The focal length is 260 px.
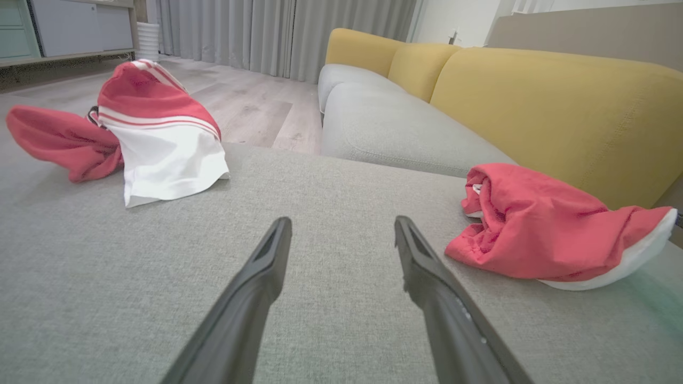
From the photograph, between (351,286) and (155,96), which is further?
(155,96)

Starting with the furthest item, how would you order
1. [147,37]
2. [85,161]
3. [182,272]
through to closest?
[147,37] → [85,161] → [182,272]

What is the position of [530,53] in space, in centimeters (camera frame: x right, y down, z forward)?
(68.6, -55.0, 91.8)

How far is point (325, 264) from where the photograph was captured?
0.698 ft

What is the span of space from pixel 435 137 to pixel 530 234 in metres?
0.559

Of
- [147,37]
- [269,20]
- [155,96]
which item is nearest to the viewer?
[155,96]

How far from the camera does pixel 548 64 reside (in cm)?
79.6

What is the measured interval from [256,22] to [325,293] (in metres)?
3.812

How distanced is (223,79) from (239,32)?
1.039 meters

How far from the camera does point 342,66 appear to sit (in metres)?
2.334

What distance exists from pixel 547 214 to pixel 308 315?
20.9cm

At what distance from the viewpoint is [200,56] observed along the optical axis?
3.250 m

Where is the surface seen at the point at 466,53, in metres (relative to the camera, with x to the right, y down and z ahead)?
(0.639, -0.772, 1.314)

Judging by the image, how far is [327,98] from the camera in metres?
1.573

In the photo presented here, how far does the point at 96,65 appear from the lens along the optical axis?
2.105m

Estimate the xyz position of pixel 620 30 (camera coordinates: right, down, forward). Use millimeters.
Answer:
(991, -615, 849)

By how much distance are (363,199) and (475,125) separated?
3.299ft

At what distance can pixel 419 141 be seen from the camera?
2.238 ft

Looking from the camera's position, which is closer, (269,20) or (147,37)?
(147,37)

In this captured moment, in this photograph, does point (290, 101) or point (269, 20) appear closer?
point (290, 101)

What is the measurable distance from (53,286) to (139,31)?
3.209m

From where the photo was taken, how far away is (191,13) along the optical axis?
3007 mm

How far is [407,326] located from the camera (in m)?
0.182
